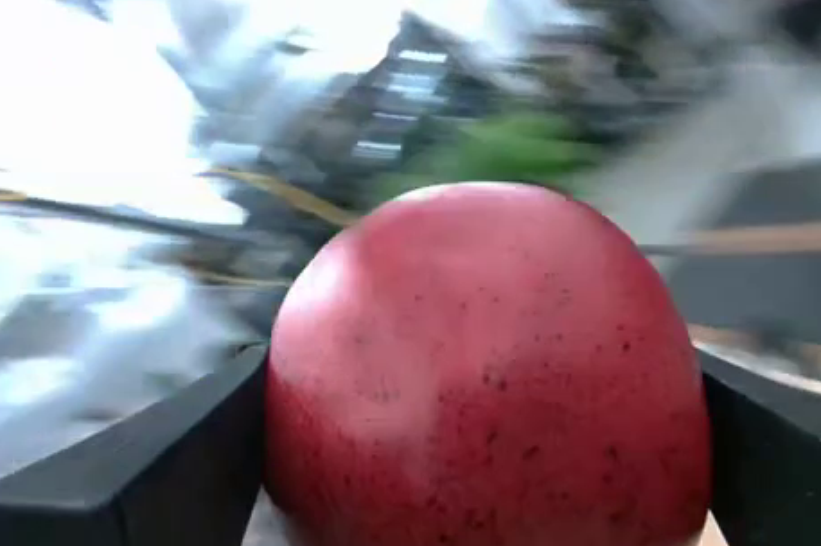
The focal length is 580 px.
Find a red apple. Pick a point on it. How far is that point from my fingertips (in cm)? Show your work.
Where the fingertips would meet: at (481, 368), depth ≈ 10.9 cm
Red apple: at (487, 421), depth ≈ 7.4 cm
Ahead = object depth − fingertip depth = 7.4 − 10.9 = -3.5 cm
Right of the fingertips ≈ -0.3 cm
Down from the fingertips ≈ 0.1 cm
Total distance = √(ahead² + right² + down²) = √((-3.5)² + (-0.3)² + 0.1²) = 3.5 cm
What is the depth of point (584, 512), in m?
0.074
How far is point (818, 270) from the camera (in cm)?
187.3
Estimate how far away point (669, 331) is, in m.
0.084
